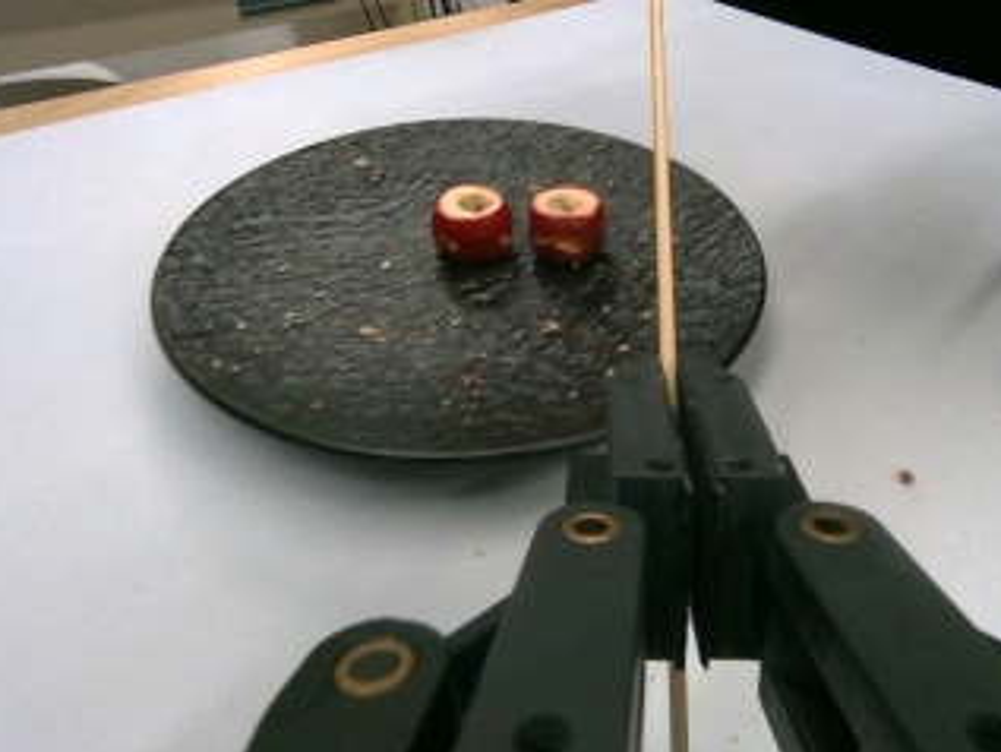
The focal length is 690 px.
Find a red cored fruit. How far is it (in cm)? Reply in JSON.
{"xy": [472, 213], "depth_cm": 25.1}
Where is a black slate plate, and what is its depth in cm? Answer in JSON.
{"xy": [380, 352], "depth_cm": 21.9}
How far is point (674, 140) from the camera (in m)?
0.376
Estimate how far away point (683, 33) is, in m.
0.511
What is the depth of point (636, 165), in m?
0.307
